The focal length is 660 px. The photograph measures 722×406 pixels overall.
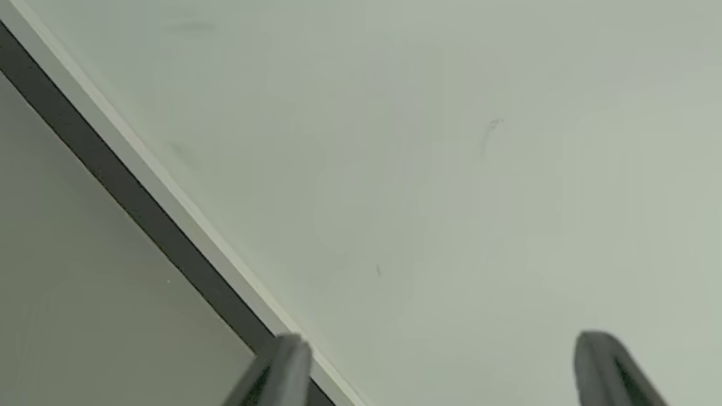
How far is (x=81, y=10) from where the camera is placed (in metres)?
0.62

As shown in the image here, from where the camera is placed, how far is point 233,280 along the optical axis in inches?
27.87

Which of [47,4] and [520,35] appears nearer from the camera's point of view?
[520,35]

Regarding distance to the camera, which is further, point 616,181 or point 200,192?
point 200,192

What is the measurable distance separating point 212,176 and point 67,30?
6.91 inches

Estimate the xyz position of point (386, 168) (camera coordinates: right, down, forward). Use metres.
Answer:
(0.025, -0.031, 0.621)

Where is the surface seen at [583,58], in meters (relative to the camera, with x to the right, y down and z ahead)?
(0.180, -0.116, 0.535)

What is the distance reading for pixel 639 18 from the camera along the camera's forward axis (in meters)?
0.51

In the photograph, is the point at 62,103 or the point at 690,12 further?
the point at 62,103

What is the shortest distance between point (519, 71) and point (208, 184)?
319 mm

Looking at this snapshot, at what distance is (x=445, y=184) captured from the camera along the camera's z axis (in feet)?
2.01

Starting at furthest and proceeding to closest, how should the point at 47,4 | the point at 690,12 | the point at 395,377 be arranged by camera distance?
the point at 395,377
the point at 47,4
the point at 690,12

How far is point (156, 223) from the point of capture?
70.8 cm

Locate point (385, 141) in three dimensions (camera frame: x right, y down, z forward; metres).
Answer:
(0.023, -0.054, 0.609)

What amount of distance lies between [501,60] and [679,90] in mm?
146

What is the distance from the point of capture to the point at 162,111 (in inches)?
25.61

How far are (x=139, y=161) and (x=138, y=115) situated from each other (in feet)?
0.14

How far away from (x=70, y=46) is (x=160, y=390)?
1.077 feet

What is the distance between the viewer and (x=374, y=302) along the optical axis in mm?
693

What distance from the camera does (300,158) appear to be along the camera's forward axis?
63.7 cm

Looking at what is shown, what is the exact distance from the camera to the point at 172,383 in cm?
65.2

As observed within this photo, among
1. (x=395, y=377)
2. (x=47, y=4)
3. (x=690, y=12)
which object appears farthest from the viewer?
(x=395, y=377)

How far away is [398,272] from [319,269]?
0.08 m
